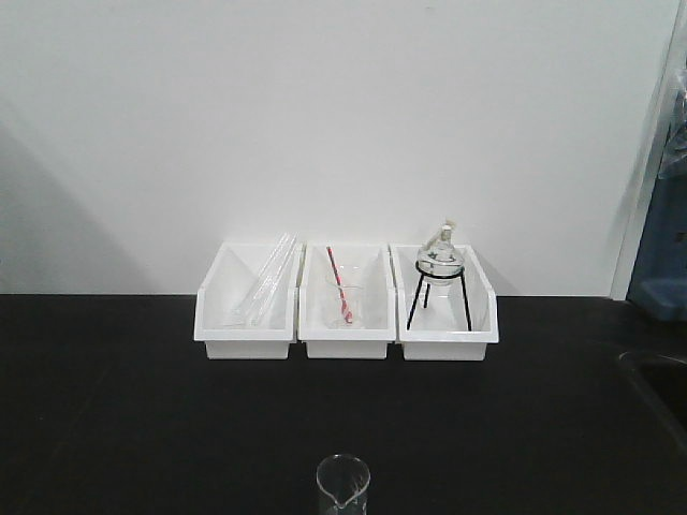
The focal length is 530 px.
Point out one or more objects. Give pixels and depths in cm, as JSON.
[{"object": "red striped stirring rod", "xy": [348, 314], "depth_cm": 96.2}, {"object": "round glass flask", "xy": [439, 260], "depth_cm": 90.6}, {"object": "blue cabinet at right", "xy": [658, 282], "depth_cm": 100.1}, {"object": "small beaker in bin", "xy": [335, 317], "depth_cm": 96.6}, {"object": "black metal tripod stand", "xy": [426, 291], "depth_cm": 102.2}, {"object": "clear glass tubes", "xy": [269, 282], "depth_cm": 100.4}]
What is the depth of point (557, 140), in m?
0.939
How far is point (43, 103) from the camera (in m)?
0.905
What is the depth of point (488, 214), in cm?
98.5
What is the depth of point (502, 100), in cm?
90.8
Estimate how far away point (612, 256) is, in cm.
101.4
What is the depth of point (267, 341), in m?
0.838
